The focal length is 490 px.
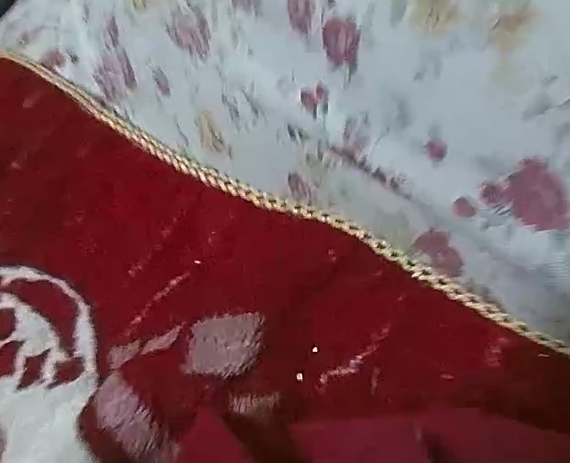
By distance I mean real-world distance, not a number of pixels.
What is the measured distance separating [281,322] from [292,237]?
48 millimetres

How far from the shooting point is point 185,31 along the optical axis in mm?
252

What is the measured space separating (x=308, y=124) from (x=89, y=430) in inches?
5.88

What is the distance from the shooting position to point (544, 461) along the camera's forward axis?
10.7 centimetres

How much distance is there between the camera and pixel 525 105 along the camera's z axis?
5.69 inches

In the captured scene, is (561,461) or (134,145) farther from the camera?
(134,145)

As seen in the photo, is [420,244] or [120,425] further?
[420,244]

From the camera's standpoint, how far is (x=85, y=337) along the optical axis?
0.22m

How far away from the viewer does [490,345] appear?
0.544ft

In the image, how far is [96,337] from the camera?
8.72 inches

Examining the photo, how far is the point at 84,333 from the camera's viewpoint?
0.23 m

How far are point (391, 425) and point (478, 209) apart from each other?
8.6cm

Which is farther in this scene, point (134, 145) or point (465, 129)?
point (134, 145)

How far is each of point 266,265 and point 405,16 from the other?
11.5 centimetres

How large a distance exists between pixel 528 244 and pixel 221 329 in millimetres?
115

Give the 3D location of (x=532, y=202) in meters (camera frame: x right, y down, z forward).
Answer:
(0.082, -0.013, 0.152)

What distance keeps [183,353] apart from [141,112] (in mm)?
185

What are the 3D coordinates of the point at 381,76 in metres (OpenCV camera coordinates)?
(0.033, -0.061, 0.180)

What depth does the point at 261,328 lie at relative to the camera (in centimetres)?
18.1

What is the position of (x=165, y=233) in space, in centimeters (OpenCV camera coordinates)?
(-6.2, -0.1, 25.3)

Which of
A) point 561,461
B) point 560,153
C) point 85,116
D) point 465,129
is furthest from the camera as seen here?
point 85,116

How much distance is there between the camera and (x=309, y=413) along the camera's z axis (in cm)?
15.9

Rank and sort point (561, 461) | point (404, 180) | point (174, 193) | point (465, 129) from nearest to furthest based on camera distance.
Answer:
point (561, 461)
point (465, 129)
point (404, 180)
point (174, 193)
